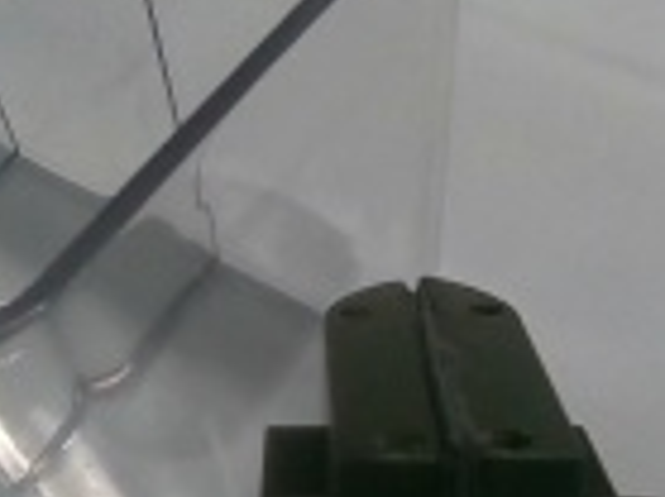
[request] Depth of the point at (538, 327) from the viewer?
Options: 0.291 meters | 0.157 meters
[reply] 0.157 meters
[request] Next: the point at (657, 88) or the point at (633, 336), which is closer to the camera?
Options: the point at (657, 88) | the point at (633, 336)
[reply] the point at (633, 336)
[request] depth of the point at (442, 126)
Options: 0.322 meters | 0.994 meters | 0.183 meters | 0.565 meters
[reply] 0.183 meters
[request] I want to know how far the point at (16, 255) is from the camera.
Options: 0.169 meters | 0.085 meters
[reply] 0.169 meters
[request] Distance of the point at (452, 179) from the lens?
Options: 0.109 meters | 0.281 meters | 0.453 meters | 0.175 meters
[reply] 0.175 meters
